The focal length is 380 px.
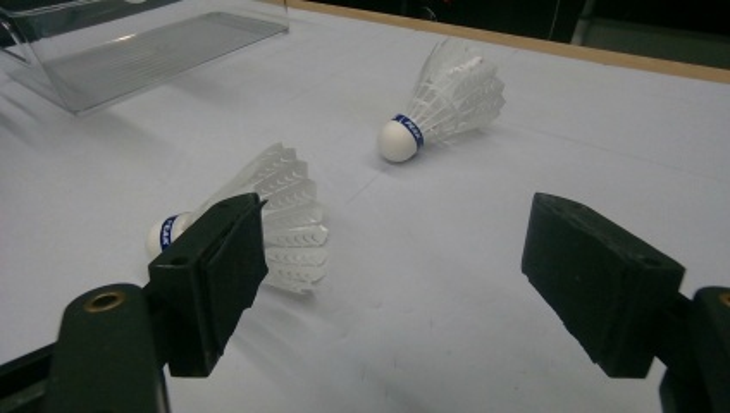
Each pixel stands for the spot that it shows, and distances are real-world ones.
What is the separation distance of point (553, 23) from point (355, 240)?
1.603m

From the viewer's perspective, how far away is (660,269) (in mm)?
66

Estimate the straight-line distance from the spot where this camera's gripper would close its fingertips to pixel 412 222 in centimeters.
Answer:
8.6

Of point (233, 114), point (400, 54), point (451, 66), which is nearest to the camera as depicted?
point (451, 66)

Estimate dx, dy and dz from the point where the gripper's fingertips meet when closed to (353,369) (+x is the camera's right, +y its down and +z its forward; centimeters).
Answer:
(-1.3, 5.5, 2.9)

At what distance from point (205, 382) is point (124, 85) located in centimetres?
29.0

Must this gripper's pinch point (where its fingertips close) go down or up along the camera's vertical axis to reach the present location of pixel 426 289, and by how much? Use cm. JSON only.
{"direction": "down", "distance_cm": 3.0}

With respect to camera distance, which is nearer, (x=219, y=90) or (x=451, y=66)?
(x=451, y=66)

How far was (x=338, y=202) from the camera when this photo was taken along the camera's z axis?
0.212 metres

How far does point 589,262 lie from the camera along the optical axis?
7.8 centimetres

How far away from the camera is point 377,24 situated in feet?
1.485

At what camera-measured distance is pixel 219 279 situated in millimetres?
70

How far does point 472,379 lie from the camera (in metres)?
0.136

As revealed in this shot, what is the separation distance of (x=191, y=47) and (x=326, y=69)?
0.432 feet

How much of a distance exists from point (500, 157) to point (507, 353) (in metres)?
0.133

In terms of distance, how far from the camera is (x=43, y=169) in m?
0.248

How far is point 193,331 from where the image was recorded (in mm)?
65

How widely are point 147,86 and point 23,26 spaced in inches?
3.55

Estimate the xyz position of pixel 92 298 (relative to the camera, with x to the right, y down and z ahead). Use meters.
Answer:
(-0.044, 0.015, 0.061)

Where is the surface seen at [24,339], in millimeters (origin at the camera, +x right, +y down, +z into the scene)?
(-142, 56, 155)

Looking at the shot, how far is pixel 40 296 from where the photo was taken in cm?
17.2

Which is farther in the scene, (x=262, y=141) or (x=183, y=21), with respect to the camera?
(x=183, y=21)

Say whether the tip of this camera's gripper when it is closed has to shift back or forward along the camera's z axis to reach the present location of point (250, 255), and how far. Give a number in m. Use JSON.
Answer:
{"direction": "back", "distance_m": 0.029}

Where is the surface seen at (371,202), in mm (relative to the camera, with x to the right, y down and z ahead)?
(4, -2, 211)

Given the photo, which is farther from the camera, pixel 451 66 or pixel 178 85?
pixel 178 85

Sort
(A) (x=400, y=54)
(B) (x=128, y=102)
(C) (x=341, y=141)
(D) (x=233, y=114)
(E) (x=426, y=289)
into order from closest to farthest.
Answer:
(E) (x=426, y=289)
(C) (x=341, y=141)
(D) (x=233, y=114)
(B) (x=128, y=102)
(A) (x=400, y=54)

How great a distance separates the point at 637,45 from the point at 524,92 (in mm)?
1387
